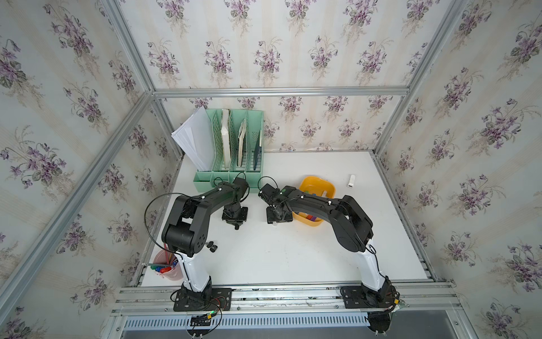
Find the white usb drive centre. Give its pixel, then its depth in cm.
(269, 229), 92.4 cm
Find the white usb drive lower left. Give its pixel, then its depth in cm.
(233, 248), 89.8 cm
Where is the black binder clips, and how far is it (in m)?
(213, 249), 0.857 m
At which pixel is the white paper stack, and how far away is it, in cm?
(196, 137), 96.5 cm
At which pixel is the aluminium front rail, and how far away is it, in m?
(262, 301), 0.752 m
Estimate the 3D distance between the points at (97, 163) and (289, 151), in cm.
91.6
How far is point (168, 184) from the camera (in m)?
1.143
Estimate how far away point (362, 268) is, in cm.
61.2
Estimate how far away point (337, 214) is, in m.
0.533
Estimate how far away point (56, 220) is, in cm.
52.8
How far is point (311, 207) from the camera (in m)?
0.605
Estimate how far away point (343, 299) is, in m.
0.745
